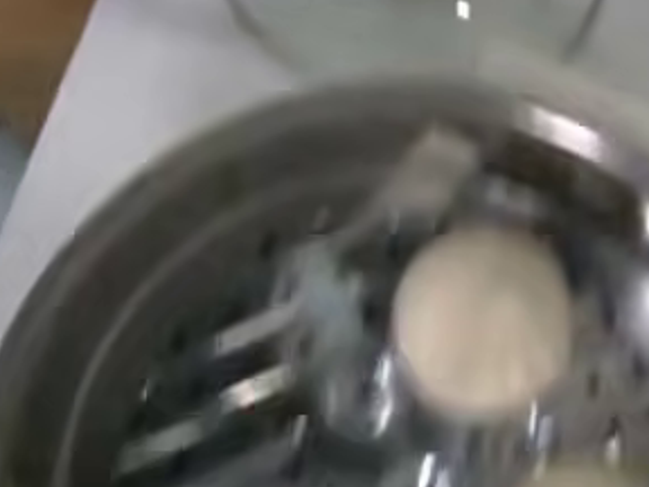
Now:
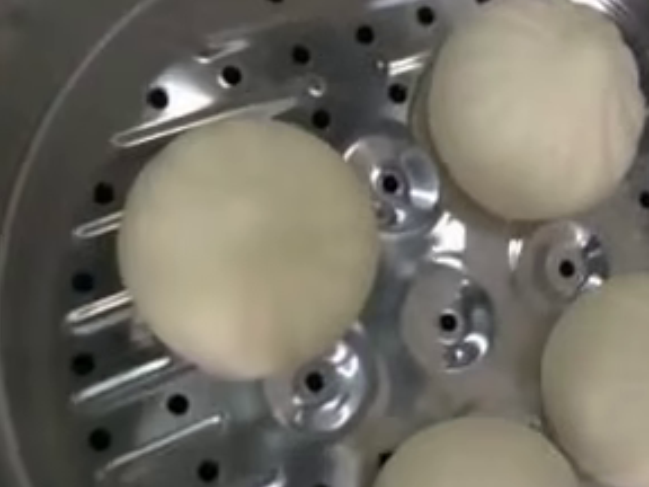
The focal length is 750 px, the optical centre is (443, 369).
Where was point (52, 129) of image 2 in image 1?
[99, 386]
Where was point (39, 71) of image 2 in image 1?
[86, 355]
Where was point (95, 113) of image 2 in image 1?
[133, 363]
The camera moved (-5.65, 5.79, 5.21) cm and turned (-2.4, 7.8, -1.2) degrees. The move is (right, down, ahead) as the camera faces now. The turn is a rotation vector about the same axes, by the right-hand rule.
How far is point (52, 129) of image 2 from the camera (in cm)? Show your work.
Match in image 1: (99, 386)
Lens distortion: small
Corrected for the turn = (99, 386) rotated by (2.4, -7.8, 1.2) degrees = (-34, 346)
Shift in y = 346 - 129 = 217 px
Pixels from centre = 346 - 369 = -23 px
Depth = (focal length * move down - pixels from centre * move ahead) / shift = (750 * 5.79 - (-23) * 5.21) / 217 = (4342.5 - (-119.83)) / 217 = 4462.33 / 217 = 20.6 cm
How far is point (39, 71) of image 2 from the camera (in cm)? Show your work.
Match in image 1: (86, 355)
Lens distortion: small
Corrected for the turn = (86, 355) rotated by (2.4, -7.8, 1.2) degrees = (-49, 312)
Shift in y = 312 - 71 = 241 px
Pixels from centre = 312 - 369 = -57 px
Depth = (focal length * move down - pixels from centre * move ahead) / shift = (750 * 5.79 - (-57) * 5.21) / 241 = (4342.5 - (-296.97)) / 241 = 4639.47 / 241 = 19.3 cm
